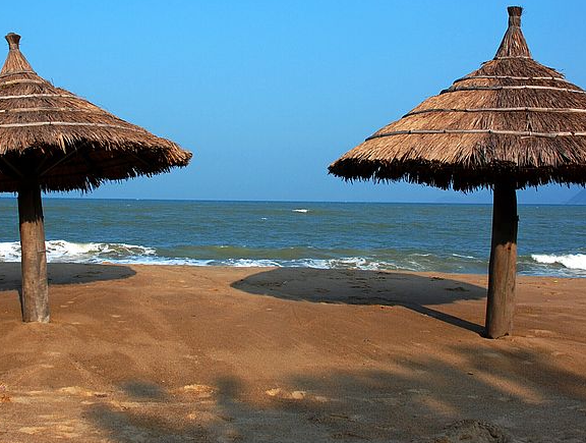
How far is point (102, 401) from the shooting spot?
15.0 ft

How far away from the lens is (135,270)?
11.4 m

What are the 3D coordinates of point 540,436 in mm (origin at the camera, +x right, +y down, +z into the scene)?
(1522, 1319, 4084)

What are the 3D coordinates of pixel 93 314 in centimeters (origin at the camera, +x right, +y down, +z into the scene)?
(-222, 103, 717)

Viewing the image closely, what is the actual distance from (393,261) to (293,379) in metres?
13.5

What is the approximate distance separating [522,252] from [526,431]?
19933 mm

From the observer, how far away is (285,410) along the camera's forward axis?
4525 millimetres

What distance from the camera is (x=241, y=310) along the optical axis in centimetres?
775

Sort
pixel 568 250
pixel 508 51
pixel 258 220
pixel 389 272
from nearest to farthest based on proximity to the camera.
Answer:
1. pixel 508 51
2. pixel 389 272
3. pixel 568 250
4. pixel 258 220

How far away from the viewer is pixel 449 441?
3.94 m

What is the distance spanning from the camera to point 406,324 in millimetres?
7189

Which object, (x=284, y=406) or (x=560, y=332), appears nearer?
(x=284, y=406)

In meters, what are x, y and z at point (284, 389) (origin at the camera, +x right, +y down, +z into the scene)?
(-0.07, 1.29, 5.02)

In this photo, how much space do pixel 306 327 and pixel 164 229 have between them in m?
27.4

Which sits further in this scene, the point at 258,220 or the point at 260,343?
the point at 258,220

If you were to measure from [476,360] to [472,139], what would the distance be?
1.97 m

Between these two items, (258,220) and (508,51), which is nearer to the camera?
(508,51)

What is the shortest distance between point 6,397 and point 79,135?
2407mm

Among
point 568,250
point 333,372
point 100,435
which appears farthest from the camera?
point 568,250

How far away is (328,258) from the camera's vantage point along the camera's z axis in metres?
18.5

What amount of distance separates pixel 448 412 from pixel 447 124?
9.19 ft

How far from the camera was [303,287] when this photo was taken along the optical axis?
975cm

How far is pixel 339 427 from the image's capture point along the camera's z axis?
419cm
